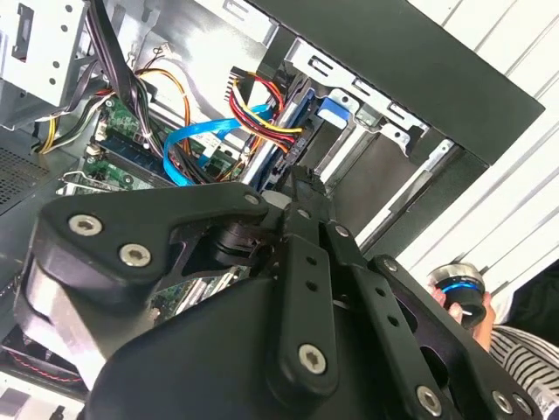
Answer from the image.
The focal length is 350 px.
**Which has the larger distance to the camera, point (456, 206) or point (190, 24)?**
point (456, 206)

**camera to point (400, 343) distance pls
I need it in centimeters. No need to be exact.**
8

**Estimate the camera's range to point (488, 172). I need it in centimeters. No need to be exact.**
37

**Camera distance of point (130, 161)? I need it in centimeters. No need to be exact.**
34

